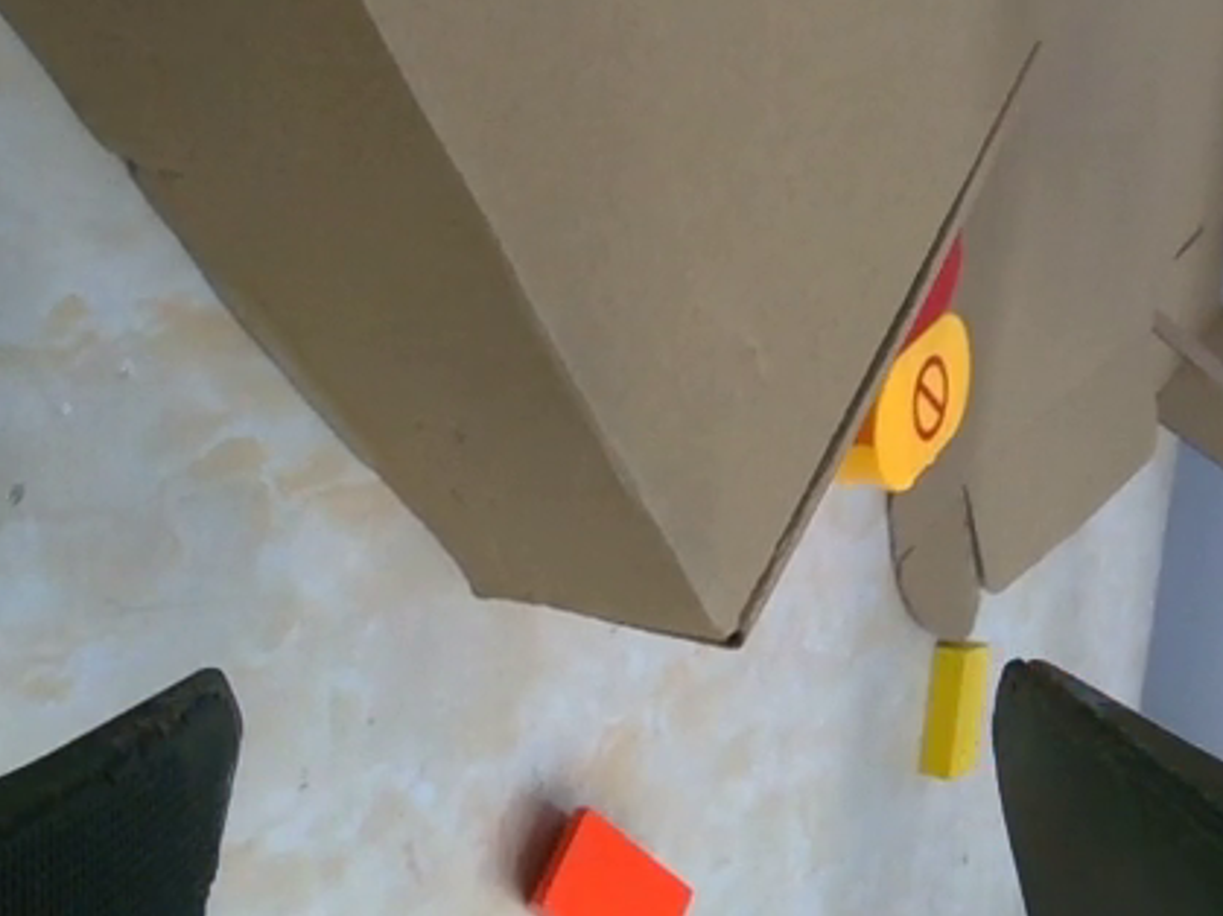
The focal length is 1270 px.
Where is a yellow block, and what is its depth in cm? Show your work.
Location: (958, 675)
Edges: (949, 778), (963, 645)
Apparent span = sqrt((963 - 949)**2 + (778 - 645)**2) = 134 px
Real span ~ 5.1 cm
Depth = focal length * real span / apparent span = 1270 * 5.1 / 134 = 48.3 cm
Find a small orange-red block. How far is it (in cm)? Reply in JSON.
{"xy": [614, 897], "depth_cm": 28.9}
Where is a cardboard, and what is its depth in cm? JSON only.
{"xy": [544, 94], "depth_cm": 16.3}
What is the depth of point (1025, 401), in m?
0.507
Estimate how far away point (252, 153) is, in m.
0.167
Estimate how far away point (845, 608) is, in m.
0.402
